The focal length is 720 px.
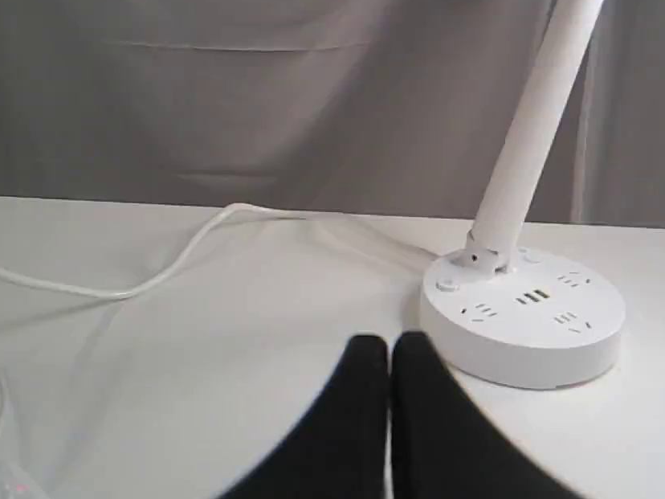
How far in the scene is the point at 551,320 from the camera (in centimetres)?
47.8

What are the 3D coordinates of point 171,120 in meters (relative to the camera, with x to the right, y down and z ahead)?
(-0.318, -0.257, 1.448)

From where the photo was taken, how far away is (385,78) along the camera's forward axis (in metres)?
1.375

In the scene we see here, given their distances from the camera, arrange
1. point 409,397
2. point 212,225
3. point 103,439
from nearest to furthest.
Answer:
point 409,397 < point 103,439 < point 212,225

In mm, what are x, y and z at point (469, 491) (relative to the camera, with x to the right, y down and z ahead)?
(13, 23, 71)

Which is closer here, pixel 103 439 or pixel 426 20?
pixel 103 439

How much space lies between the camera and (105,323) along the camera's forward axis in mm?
523

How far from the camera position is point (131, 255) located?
0.613 m

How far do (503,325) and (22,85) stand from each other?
1271 millimetres

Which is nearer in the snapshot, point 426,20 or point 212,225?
point 212,225

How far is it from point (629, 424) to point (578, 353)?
50mm

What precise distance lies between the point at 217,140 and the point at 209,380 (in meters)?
1.040

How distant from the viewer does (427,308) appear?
0.499 meters

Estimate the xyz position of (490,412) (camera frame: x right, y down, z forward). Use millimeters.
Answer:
(96, 99, 443)

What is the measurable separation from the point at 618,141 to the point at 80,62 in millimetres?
1063

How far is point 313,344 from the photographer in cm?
50.5

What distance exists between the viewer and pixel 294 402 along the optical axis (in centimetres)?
44.8

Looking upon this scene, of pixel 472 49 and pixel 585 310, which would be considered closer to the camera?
pixel 585 310

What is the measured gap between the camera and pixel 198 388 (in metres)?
0.460

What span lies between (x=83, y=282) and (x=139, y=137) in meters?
0.949

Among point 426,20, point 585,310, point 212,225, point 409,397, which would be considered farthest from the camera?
point 426,20

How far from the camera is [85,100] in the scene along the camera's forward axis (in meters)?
1.452
